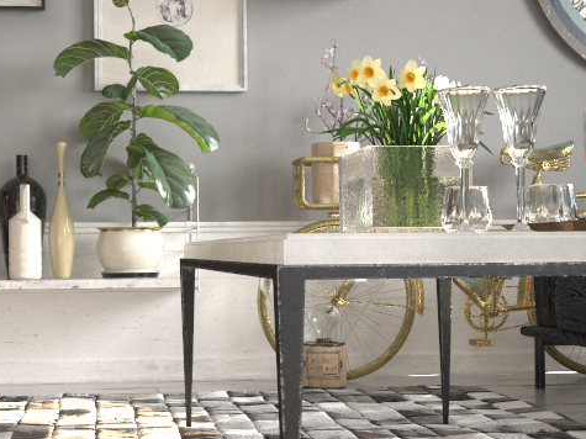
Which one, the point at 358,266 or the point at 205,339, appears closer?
the point at 358,266

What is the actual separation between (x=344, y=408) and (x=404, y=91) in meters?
1.32

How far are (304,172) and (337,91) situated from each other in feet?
5.58

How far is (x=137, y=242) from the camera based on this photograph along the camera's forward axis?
12.5 ft

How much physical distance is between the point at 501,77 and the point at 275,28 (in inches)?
36.0

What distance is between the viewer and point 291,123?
422 cm

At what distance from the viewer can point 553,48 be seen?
4.43 metres

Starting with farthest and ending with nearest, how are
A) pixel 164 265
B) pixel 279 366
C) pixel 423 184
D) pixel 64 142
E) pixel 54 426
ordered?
pixel 164 265, pixel 64 142, pixel 54 426, pixel 423 184, pixel 279 366

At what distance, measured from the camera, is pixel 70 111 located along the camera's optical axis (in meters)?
4.06

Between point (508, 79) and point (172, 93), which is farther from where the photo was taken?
point (508, 79)

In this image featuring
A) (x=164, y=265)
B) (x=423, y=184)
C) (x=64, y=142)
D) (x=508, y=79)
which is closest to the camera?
(x=423, y=184)

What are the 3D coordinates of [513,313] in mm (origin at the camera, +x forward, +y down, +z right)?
(4365, 371, 861)

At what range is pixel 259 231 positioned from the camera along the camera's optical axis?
4170mm

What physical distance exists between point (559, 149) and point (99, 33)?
1.76 meters

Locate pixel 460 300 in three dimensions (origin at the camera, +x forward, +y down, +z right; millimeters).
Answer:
(4327, 316, 651)

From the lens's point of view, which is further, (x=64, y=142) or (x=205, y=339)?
(x=205, y=339)

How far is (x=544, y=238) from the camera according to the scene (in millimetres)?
1518

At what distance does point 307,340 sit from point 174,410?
698 mm

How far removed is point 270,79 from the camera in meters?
4.21

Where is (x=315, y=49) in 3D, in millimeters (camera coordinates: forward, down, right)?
(4246, -654, 83)

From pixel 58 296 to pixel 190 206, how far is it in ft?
1.98

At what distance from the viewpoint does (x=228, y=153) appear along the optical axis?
4.17 m

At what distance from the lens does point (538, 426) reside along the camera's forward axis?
9.40 ft
